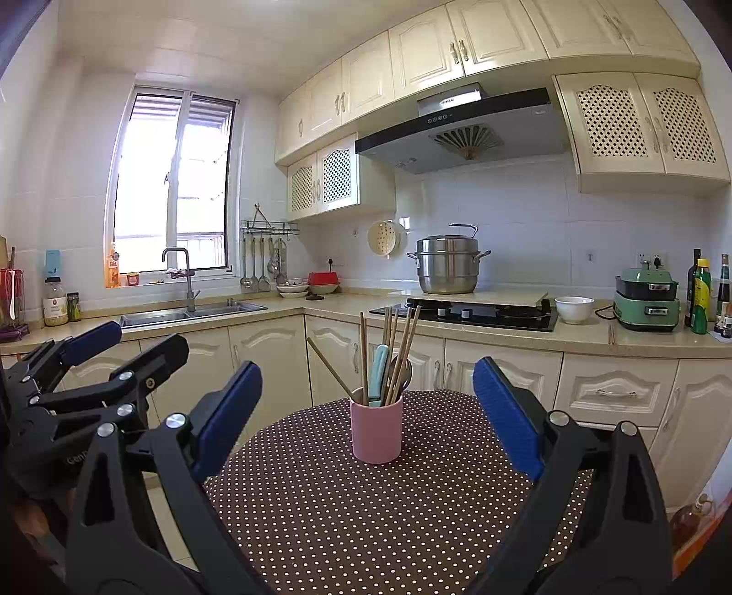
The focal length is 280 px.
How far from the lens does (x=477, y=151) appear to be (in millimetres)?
1131

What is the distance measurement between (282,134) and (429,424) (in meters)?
2.031

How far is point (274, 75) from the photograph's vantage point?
152.5 centimetres

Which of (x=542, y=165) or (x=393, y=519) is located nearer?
(x=393, y=519)

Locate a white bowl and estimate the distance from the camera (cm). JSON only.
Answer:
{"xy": [574, 308], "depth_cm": 75.0}

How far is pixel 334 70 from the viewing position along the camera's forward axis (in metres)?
1.391

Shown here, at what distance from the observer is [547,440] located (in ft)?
0.218

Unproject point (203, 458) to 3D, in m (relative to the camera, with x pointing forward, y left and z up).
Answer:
(0.065, 0.052, -0.055)

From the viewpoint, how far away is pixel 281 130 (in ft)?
5.974

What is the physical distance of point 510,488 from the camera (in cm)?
27.5

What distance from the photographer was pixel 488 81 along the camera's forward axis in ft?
2.853

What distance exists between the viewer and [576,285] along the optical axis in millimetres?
1036

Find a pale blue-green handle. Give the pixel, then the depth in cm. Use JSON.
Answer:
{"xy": [379, 374], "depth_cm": 43.8}

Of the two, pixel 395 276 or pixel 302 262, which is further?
pixel 302 262

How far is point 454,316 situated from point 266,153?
5.653 ft

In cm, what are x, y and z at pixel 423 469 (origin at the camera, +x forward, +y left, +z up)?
(35.3, -8.5, -28.3)

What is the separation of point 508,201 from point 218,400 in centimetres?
145.3

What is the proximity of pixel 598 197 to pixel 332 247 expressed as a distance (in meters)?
1.804

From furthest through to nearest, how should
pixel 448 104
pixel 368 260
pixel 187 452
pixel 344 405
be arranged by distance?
pixel 368 260
pixel 448 104
pixel 344 405
pixel 187 452
